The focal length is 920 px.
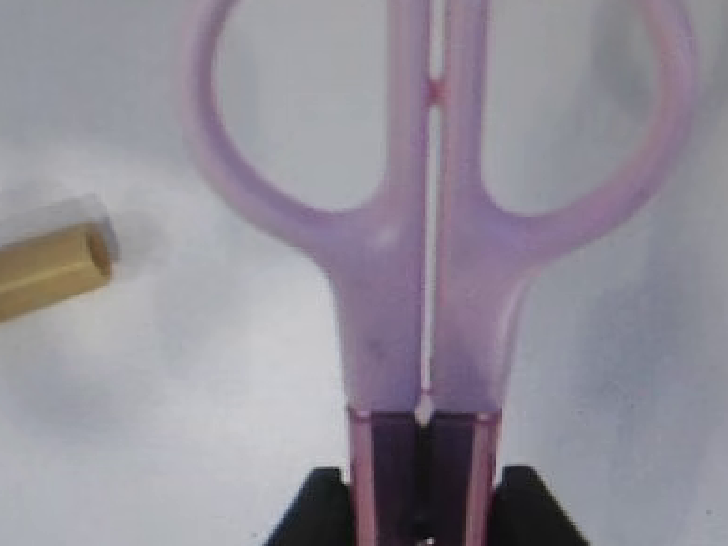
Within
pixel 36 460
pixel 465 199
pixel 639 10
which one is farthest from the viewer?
pixel 36 460

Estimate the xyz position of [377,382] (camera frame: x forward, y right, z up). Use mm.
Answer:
(107, 2, -13)

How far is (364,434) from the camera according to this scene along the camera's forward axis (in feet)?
0.364

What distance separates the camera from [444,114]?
0.314ft

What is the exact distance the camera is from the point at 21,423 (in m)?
0.182

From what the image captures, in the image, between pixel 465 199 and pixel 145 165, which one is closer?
pixel 465 199

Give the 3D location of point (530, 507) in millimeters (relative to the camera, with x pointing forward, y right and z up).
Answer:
(100, 18, -26)

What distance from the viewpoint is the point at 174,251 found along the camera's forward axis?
17.3cm

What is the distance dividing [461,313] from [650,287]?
87 millimetres

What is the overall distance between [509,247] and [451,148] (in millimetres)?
13

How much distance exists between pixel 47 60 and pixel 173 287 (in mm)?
45

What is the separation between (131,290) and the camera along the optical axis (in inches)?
6.90

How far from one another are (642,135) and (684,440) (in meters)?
0.065

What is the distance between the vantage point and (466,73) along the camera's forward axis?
0.307 feet

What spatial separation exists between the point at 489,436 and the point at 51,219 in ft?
0.321

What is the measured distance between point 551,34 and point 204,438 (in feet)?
0.332

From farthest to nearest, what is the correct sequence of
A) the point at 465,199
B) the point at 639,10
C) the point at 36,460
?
the point at 36,460
the point at 639,10
the point at 465,199

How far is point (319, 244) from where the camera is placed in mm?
102

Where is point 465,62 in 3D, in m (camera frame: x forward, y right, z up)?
(0.093, 0.010, 0.021)

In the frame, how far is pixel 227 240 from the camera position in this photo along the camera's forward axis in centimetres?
17.3

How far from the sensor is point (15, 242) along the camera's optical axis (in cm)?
17.1

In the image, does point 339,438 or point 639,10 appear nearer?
point 639,10
